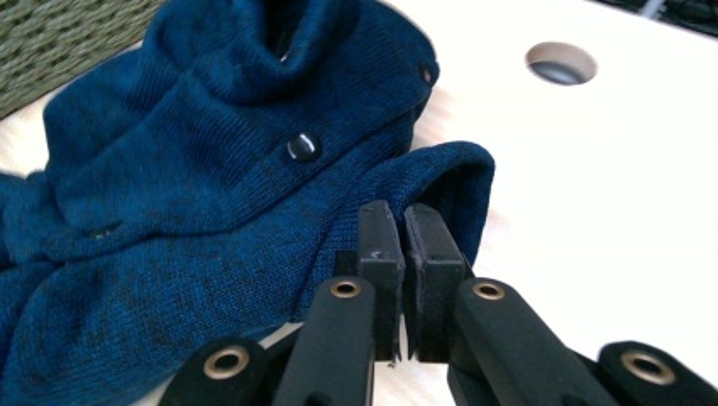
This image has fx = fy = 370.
Find the depth of the surface at <107, 318>.

Approximately 5.4 in.

distance from camera to the surface at <493, 100>?

Approximately 9.8 in.

Could you estimate how far the surface at <676, 219> is from the camera?

Approximately 7.7 in.

Measure the straight-line distance from the surface at <676, 219> to the surface at <219, 109>.

Approximately 9.5 in.

